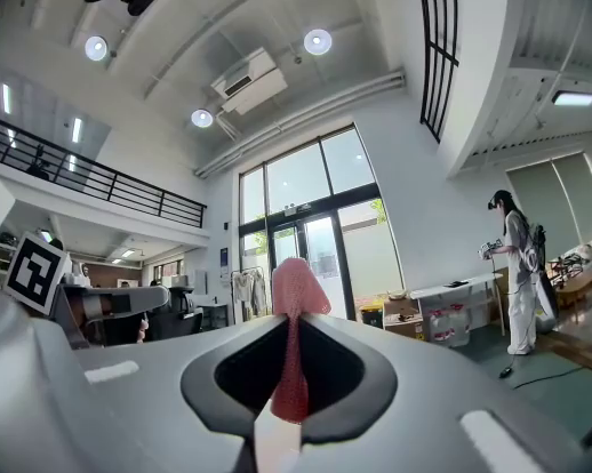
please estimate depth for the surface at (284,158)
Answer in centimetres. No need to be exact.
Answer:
approx. 423 centimetres
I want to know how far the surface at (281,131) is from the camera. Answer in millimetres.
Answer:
approx. 3743 millimetres
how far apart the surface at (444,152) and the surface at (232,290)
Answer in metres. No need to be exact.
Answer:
approx. 4.72 metres
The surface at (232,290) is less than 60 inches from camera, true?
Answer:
no
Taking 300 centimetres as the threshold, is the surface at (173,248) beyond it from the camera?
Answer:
yes
